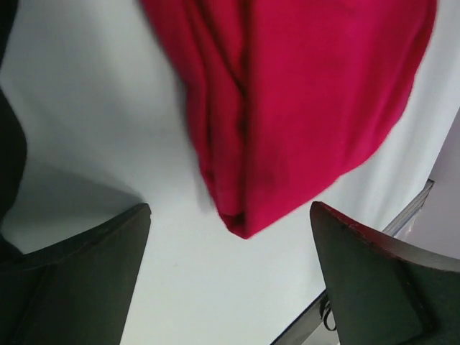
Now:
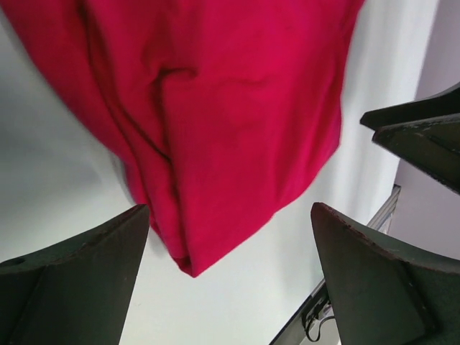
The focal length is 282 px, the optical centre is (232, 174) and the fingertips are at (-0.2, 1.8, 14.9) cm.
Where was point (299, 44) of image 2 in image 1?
out of view
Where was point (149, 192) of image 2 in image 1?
[213, 125]
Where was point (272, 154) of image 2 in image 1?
[348, 108]
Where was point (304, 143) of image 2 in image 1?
[379, 103]
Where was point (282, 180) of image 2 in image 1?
[353, 140]
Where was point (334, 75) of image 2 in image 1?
[423, 23]
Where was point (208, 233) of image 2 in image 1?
[271, 187]
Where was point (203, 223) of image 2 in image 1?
[268, 173]
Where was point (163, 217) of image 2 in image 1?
[223, 160]
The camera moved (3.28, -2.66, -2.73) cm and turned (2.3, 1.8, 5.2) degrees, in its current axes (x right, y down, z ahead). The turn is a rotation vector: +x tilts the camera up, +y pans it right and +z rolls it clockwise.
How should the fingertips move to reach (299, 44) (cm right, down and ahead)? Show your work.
Same point in image 1: out of view, so can't triangulate
Depth by eye ≈ 19.5 cm
Right of the camera = (x - centre x) * depth / focal length = (299 - 232) * 19.5 / 282 = 4.6 cm
Down from the camera = (y - centre y) * depth / focal length = (44 - 174) * 19.5 / 282 = -9.0 cm
Offset = (right, down, depth) - fingertips = (4.6, -9.0, 19.5) - (-0.2, 1.8, 14.9) = (4.8, -10.8, 4.6) cm
Between the fingers? no
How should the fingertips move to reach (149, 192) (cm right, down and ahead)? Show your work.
Same point in image 1: (213, 125)
Lens distortion: small
Without the rotation = (213, 125) rotated by (-2.3, -1.8, -5.2) degrees = (200, 139)
Disparity in y = 139 - 192 = -53 px
Pixels from centre = 139 - 174 = -35 px
Depth = (focal length * move down - pixels from centre * move ahead) / disparity = (282 * (-2.66) - (-35) * (-2.73)) / (-53) = (-750.12 - 95.55) / (-53) = -845.67 / (-53) = 16.0 cm
Right of the camera = (x - centre x) * depth / focal length = (149 - 232) * 16.0 / 282 = -4.7 cm
Down from the camera = (y - centre y) * depth / focal length = (192 - 174) * 16.0 / 282 = 1.0 cm
Offset = (right, down, depth) - fingertips = (-4.7, 1.0, 16.0) - (-0.2, 1.8, 14.9) = (-4.5, -0.8, 1.1) cm
Between the fingers? maybe
